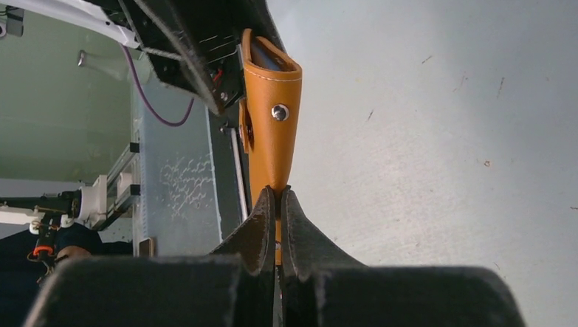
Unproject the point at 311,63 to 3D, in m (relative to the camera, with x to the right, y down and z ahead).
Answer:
(0.028, -0.124, 0.393)

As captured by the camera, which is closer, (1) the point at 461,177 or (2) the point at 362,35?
(1) the point at 461,177

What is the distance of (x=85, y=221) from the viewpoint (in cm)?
100.0

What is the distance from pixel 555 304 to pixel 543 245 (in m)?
0.04

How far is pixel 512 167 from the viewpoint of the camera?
228 mm

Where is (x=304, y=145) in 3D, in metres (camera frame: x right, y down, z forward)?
(0.019, -0.023, 0.389)

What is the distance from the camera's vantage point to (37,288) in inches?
34.59

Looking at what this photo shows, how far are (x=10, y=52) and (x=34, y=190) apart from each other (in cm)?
93.3

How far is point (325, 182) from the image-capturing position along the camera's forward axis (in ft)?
1.18

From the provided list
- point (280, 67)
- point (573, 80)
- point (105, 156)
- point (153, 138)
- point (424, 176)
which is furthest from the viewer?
point (105, 156)

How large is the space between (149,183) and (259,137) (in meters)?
0.72

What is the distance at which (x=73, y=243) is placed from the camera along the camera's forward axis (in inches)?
35.83

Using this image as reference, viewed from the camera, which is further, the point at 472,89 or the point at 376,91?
the point at 376,91

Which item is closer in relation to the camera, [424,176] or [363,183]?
[424,176]

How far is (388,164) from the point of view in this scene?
30.2cm

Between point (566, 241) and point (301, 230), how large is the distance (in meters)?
0.20

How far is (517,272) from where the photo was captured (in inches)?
8.67

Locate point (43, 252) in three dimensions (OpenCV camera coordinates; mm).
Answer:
(-719, 259, 909)

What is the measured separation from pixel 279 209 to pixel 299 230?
0.03m

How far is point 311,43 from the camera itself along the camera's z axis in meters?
0.40

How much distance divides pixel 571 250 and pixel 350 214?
0.17 metres

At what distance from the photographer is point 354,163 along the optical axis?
1.085ft

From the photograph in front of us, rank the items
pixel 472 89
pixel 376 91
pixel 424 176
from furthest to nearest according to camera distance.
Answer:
1. pixel 376 91
2. pixel 424 176
3. pixel 472 89
